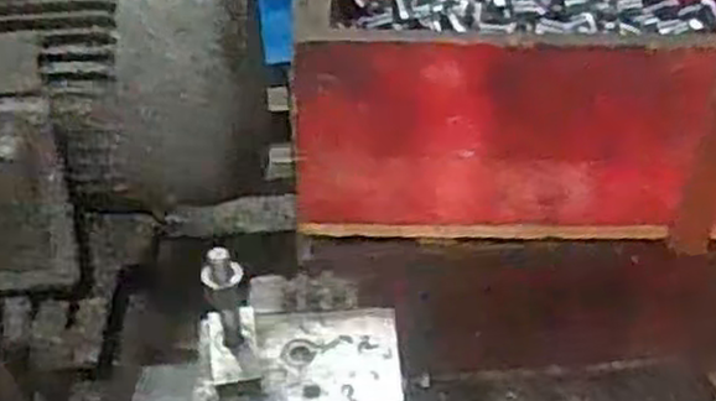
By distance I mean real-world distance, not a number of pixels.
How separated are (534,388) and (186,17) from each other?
0.383 m

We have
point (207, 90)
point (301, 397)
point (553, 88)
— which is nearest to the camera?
point (301, 397)

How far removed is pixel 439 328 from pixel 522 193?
0.448 feet

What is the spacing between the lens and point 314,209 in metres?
0.627

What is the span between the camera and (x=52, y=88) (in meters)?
0.660

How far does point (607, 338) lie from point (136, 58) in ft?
1.336

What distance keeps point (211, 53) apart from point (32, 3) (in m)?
0.139

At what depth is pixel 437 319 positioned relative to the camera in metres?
0.695

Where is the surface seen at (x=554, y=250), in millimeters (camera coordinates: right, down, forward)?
(141, 36, 679)

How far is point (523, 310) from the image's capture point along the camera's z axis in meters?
0.701

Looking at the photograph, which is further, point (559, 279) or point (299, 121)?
point (559, 279)

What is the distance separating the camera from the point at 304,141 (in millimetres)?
587

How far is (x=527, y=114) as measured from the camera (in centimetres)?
58.4

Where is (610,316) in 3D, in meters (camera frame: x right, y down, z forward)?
(0.191, 0.087, 0.716)

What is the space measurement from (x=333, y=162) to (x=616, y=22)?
259 millimetres

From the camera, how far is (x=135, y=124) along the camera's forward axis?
66.8 cm

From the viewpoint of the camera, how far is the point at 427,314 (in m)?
0.684

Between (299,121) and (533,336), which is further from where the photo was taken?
(533,336)

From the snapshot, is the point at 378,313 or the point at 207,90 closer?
the point at 378,313

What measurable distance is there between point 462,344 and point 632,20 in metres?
0.281

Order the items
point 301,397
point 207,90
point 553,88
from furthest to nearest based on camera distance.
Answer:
point 207,90, point 553,88, point 301,397

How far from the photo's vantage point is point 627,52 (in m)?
0.554

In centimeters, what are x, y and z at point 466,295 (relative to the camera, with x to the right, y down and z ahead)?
(7.9, 6.9, 68.8)
